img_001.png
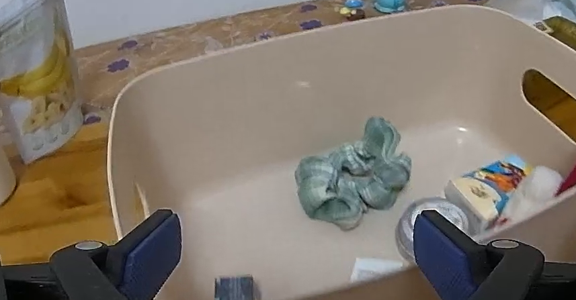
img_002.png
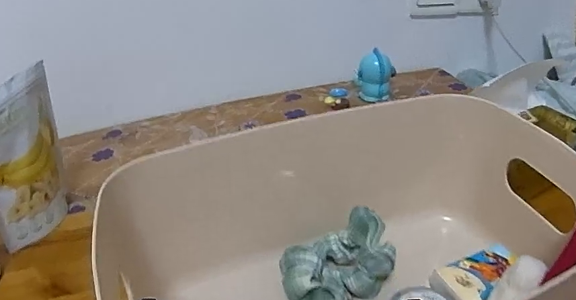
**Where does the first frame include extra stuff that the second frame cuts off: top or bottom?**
Bottom

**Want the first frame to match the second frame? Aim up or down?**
Up

